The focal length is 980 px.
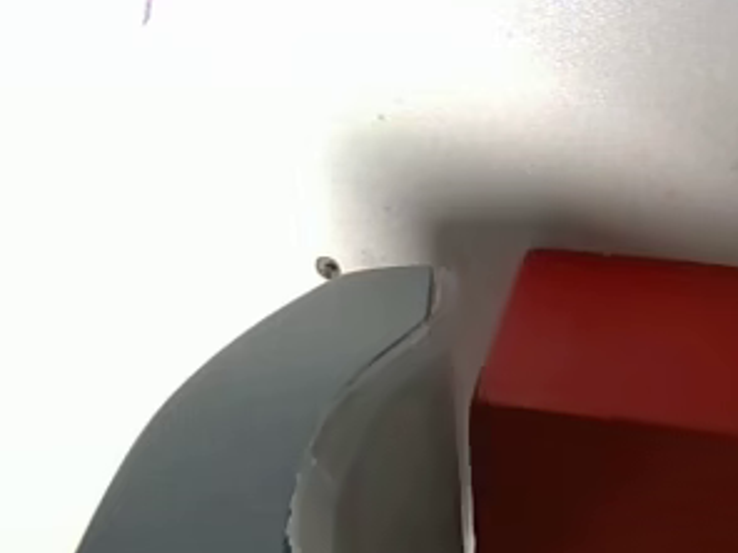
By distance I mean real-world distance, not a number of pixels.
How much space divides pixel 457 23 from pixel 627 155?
3.0 cm

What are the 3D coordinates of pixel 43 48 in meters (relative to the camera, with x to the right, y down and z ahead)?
(-0.051, -0.036, 0.162)

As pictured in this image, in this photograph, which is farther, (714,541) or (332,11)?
(332,11)

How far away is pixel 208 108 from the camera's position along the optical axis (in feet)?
0.520

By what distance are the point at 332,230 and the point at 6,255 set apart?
0.224 feet

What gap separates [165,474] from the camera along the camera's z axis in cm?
8.9

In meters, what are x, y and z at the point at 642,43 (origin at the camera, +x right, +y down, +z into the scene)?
(0.037, -0.031, 0.131)

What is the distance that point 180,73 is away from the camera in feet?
0.514

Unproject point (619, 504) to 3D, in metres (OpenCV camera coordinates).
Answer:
(0.031, 0.028, 0.116)

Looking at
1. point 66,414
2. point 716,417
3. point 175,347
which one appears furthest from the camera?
point 66,414

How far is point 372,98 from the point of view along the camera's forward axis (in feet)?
0.486

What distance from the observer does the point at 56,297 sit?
19.2cm

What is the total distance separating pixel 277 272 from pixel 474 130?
46 millimetres

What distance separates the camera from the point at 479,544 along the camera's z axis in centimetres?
12.5

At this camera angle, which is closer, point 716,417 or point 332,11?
point 716,417

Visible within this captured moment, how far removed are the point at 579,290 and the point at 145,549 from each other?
3.08 inches

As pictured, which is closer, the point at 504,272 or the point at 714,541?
the point at 714,541

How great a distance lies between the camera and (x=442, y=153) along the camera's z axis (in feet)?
0.490

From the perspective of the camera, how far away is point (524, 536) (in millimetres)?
123

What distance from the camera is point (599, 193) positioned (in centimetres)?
14.4

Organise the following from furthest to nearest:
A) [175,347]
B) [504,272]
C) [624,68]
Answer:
[175,347] → [504,272] → [624,68]

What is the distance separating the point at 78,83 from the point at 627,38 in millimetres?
87
